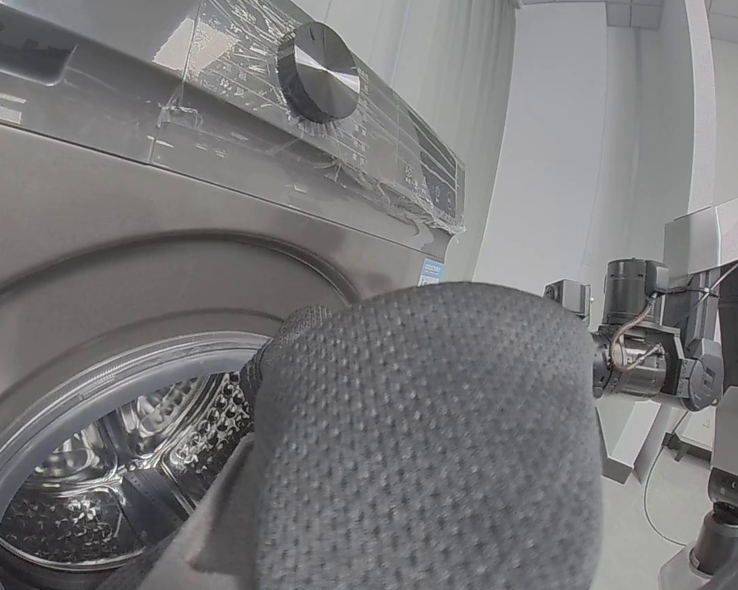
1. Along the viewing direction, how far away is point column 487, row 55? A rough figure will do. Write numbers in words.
One hundred ninety-seven centimetres.
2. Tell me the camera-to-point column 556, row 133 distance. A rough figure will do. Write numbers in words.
Two hundred forty centimetres.
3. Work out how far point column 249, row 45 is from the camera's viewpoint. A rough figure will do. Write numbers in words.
Fifteen centimetres.
